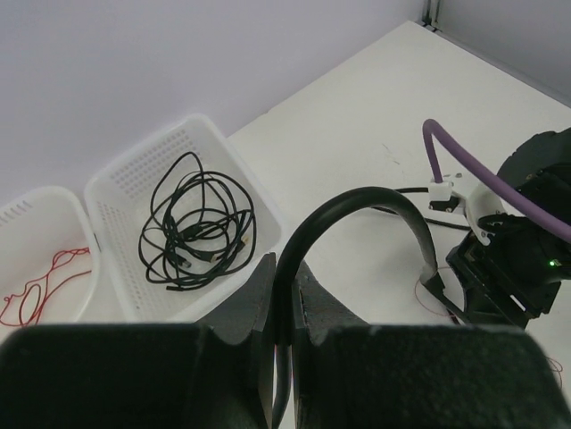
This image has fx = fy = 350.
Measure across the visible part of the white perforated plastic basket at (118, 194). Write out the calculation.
True size ≈ 26.3 cm
Edges: (111, 274), (249, 170)
Size in the image = sqrt((249 - 111)^2 + (274 - 170)^2) = 173 px
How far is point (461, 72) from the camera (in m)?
0.695
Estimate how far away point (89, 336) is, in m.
0.033
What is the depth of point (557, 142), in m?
0.250
